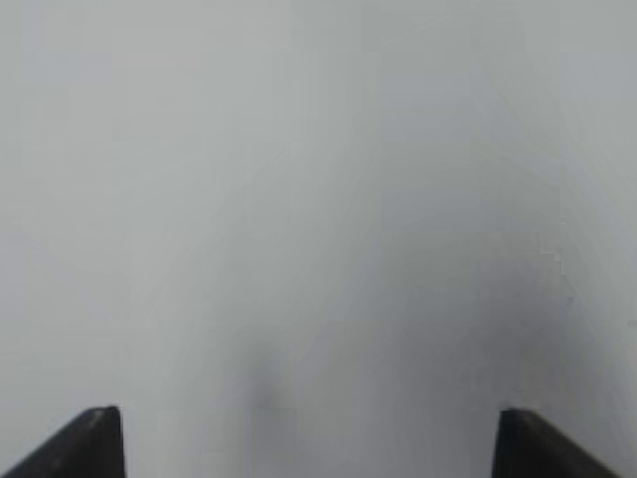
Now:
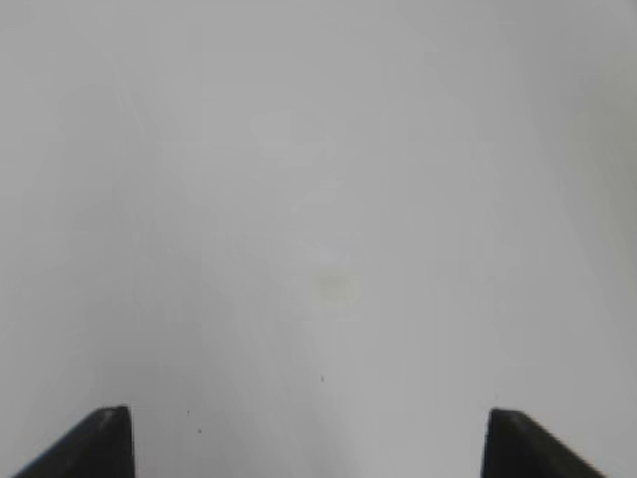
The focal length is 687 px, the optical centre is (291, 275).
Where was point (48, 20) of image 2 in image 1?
[6, 185]
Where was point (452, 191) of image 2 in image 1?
out of view
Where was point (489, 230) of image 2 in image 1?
out of view
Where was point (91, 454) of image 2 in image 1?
on the gripper
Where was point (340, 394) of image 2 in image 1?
out of view
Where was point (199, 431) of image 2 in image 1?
out of view
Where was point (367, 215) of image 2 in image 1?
out of view
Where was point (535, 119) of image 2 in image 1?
out of view
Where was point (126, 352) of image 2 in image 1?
out of view
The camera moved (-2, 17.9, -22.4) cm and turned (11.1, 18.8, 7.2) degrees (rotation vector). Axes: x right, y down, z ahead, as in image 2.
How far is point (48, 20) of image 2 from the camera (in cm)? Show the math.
Same point in image 1: (6, 185)
Lens distortion: small
Without the rotation = (6, 185) rotated by (-11.1, -18.8, -7.2) degrees = (-315, 376)
Parallax in x = -315 − 48 = -363 px
Pixels from centre = -315 − 291 = -606 px
Depth = (focal length × move right − pixels from centre × move ahead) / parallax = (687 × (-2) − (-606) × (-22.4)) / (-363) = (-1374 − 13574.4) / (-363) = -14948.4 / (-363) = 41.2 cm
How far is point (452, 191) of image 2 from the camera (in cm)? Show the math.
Same point in image 1: out of view, so can't triangulate
Estimated depth ≈ 35.8 cm
